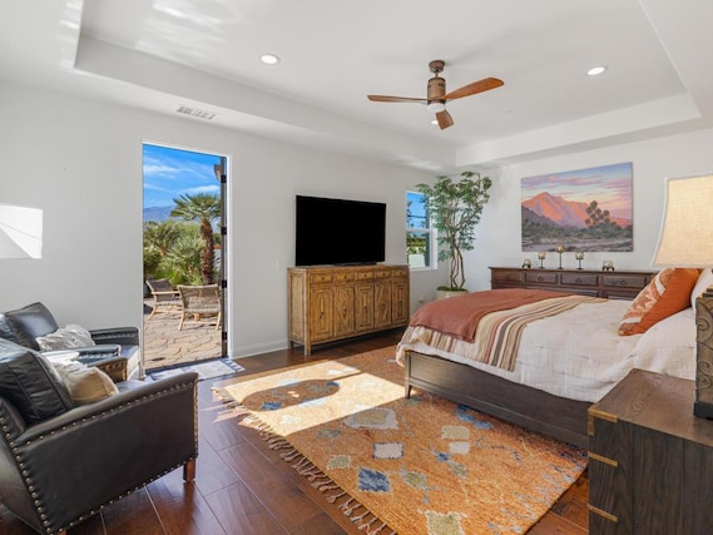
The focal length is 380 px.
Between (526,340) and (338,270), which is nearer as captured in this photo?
(526,340)

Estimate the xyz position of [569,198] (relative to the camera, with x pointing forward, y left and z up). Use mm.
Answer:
(5364, -3042, 981)

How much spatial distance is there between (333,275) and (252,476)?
2832mm

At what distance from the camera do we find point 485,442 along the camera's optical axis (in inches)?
94.1

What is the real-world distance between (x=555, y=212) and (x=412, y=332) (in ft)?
12.3

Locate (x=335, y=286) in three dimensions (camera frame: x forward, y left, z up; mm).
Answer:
(4749, 261, -235)

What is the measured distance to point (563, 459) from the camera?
85.9 inches

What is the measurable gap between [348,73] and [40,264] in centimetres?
314

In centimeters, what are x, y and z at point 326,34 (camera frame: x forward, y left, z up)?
(288, 22, 176)

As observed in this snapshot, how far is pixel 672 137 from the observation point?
451cm

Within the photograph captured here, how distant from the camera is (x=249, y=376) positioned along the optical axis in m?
3.75

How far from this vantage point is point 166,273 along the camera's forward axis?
7356 millimetres

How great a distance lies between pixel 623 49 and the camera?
3049 millimetres

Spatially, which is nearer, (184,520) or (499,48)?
(184,520)

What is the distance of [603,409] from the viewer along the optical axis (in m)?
1.23

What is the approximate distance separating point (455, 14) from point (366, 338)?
384 centimetres

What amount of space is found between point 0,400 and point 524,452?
2542 millimetres

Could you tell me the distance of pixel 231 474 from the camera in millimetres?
2139

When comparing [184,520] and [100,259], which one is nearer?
[184,520]

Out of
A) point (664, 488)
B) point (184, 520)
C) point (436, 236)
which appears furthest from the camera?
point (436, 236)

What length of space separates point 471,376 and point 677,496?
61.9 inches

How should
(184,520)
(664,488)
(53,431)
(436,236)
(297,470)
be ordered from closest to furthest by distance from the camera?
1. (664,488)
2. (53,431)
3. (184,520)
4. (297,470)
5. (436,236)

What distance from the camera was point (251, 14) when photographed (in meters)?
2.63
